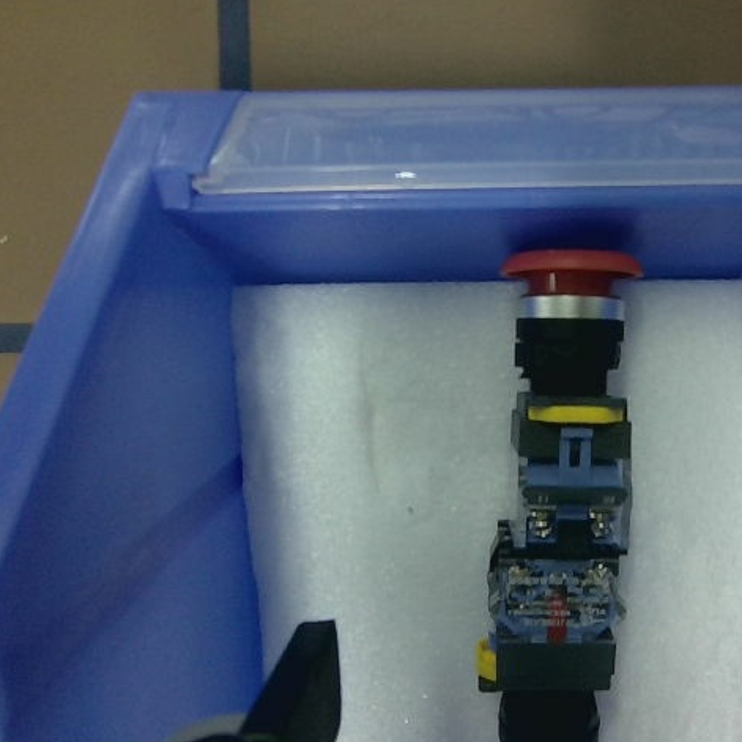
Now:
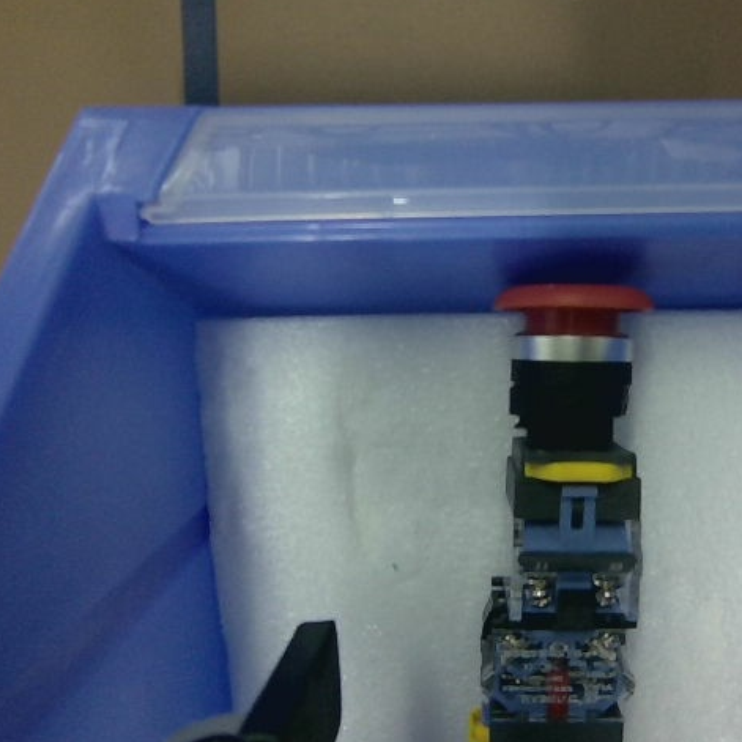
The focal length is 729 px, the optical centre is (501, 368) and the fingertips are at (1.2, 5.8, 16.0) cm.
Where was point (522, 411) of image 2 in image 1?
[526, 363]
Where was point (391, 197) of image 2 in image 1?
[412, 171]
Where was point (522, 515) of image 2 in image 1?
[526, 455]
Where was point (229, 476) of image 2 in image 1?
[261, 427]
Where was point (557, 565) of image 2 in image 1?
[556, 498]
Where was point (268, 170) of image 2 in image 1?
[302, 147]
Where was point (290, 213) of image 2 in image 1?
[323, 184]
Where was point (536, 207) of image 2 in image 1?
[540, 179]
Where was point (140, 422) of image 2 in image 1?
[186, 374]
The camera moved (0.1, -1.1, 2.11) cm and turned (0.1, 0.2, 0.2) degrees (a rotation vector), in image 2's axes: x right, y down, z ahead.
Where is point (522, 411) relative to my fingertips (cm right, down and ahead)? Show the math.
Match in image 1: (526, 363)
Lens distortion: small
Without the rotation = (526, 363) rotated by (-0.1, -0.2, -0.2) degrees = (523, 364)
Shift in y = 364 − 411 = -47 px
Pixels from centre = 364 − 368 = -4 px
Depth = (focal length × move down − pixels from centre × move ahead) ÷ shift = (729 × (-1.1) − (-4) × 2.11) ÷ (-47) = (-801.9 − (-8.44)) ÷ (-47) = -793.46 ÷ (-47) = 16.9 cm
Right of the camera = (x − centre x) × depth ÷ focal length = (522 − 501) × 16.9 ÷ 729 = 0.5 cm
Down from the camera = (y − centre y) × depth ÷ focal length = (411 − 368) × 16.9 ÷ 729 = 1.0 cm
Offset = (right, down, depth) − fingertips = (0.5, 1.0, 16.9) − (1.2, 5.8, 16.0) = (-0.7, -4.8, 0.9) cm
Between the fingers? no
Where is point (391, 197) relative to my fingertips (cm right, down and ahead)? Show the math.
Match in image 1: (412, 171)
Lens distortion: small
Without the rotation = (412, 171) rotated by (-0.1, -0.2, -0.2) degrees = (409, 173)
Shift in y = 173 − 197 = -24 px
Pixels from centre = 173 − 368 = -195 px
Depth = (focal length × move down − pixels from centre × move ahead) ÷ shift = (729 × (-1.1) − (-195) × 2.11) ÷ (-24) = (-801.9 − (-411.45)) ÷ (-24) = -390.45 ÷ (-24) = 16.3 cm
Right of the camera = (x − centre x) × depth ÷ focal length = (391 − 501) × 16.3 ÷ 729 = -2.5 cm
Down from the camera = (y − centre y) × depth ÷ focal length = (197 − 368) × 16.3 ÷ 729 = -3.8 cm
Offset = (right, down, depth) − fingertips = (-2.5, -3.8, 16.3) − (1.2, 5.8, 16.0) = (-3.7, -9.6, 0.3) cm
Between the fingers? no
